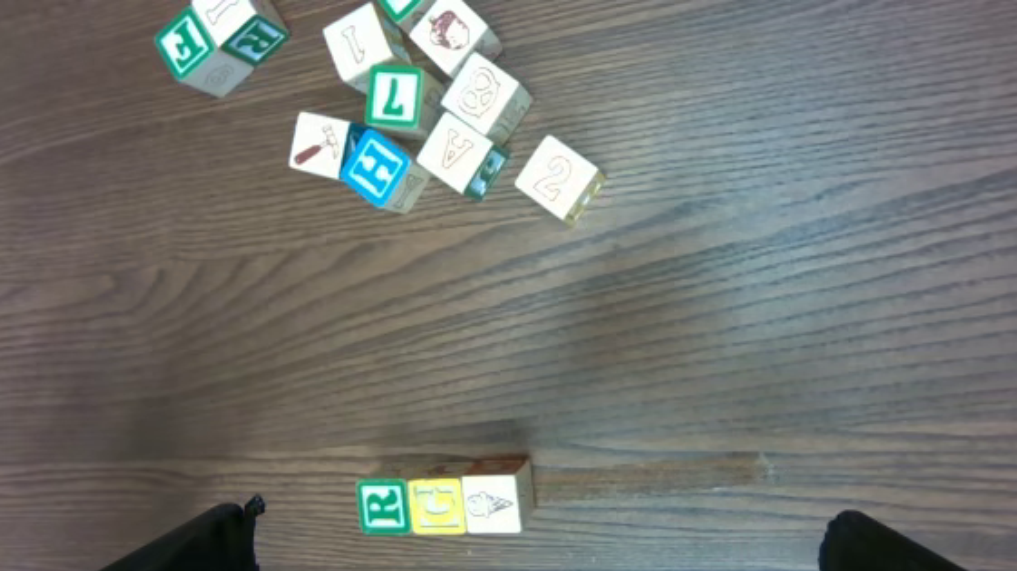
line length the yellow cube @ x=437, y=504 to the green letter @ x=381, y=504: 32 mm
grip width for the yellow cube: 28 mm
